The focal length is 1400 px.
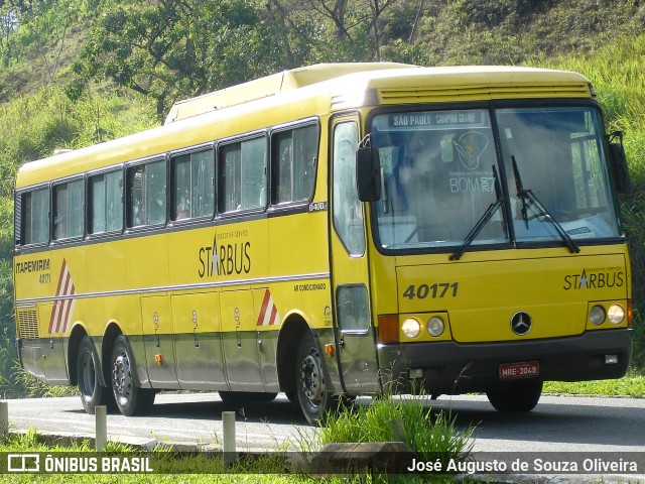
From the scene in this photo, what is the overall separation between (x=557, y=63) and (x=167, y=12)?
10.4m

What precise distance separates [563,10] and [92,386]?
800 inches

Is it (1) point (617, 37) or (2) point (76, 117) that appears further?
(2) point (76, 117)

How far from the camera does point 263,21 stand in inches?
1613

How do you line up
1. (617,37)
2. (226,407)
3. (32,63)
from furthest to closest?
(32,63) > (617,37) > (226,407)

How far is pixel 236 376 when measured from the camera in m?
15.6

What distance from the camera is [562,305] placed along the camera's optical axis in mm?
12648

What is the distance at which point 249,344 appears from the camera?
15.2m

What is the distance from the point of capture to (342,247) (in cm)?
1307

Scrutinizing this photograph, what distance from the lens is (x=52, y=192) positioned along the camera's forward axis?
20828 millimetres

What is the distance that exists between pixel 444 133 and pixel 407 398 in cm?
348

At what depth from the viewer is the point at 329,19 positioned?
4097 centimetres

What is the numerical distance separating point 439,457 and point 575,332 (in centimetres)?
402

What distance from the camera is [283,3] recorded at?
43844mm

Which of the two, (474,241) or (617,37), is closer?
(474,241)

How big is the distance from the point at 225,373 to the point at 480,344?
4281 millimetres

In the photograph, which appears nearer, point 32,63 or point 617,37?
point 617,37

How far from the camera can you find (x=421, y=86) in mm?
12914

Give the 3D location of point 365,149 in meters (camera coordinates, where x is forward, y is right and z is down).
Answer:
(12.32, 0.38, -0.81)

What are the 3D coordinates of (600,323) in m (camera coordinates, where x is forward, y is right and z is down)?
(12.80, 2.53, 0.74)

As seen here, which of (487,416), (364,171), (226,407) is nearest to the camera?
(364,171)

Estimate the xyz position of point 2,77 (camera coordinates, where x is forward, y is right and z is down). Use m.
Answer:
(58.97, -13.44, -6.92)

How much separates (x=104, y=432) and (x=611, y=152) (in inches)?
214
